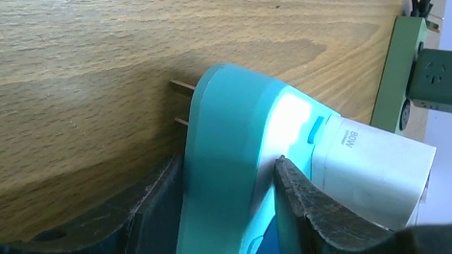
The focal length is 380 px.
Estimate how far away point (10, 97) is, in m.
0.10
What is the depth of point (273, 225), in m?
0.16
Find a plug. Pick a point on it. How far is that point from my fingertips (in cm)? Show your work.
Where the fingertips would meet: pixel (228, 162), depth ~ 14.9 cm
Plug: pixel (444, 77), depth ~ 38.4 cm
Forward = object depth - fingertip depth = 38.4 - 14.9 = 23.5 cm
Right of the fingertips ~ 21.3 cm
Down from the fingertips ~ -6.2 cm
Distance = sqrt(forward**2 + right**2 + down**2) = sqrt(23.5**2 + 21.3**2 + (-6.2)**2) = 32.3 cm
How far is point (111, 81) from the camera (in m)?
0.13
